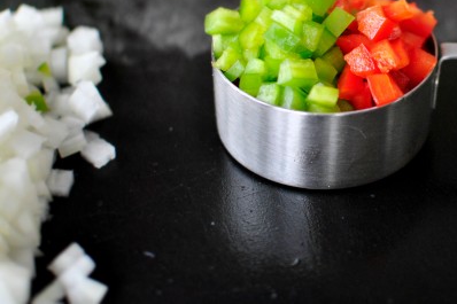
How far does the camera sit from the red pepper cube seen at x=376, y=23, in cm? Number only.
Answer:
29.5
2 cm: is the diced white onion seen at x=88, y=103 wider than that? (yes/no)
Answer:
No
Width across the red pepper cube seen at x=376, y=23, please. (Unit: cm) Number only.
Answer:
1.0
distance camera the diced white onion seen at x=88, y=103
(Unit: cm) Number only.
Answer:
32.1
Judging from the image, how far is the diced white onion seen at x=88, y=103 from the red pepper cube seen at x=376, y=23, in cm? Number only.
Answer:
8.6
